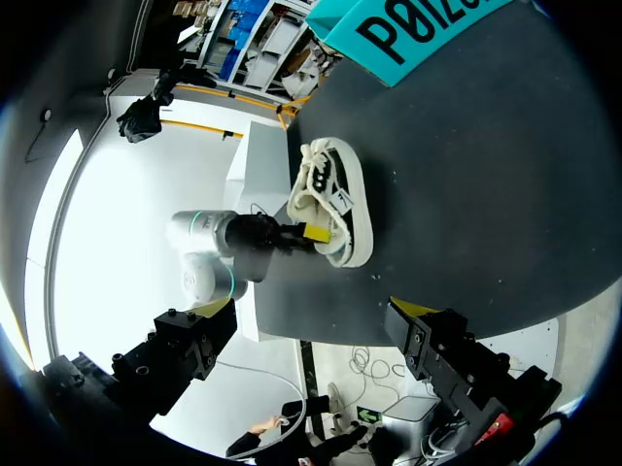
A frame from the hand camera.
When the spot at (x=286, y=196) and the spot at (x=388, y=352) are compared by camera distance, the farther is the spot at (x=388, y=352).
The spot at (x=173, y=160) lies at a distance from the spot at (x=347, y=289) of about 1896 millimeters.
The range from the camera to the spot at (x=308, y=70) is 1767 millimeters.
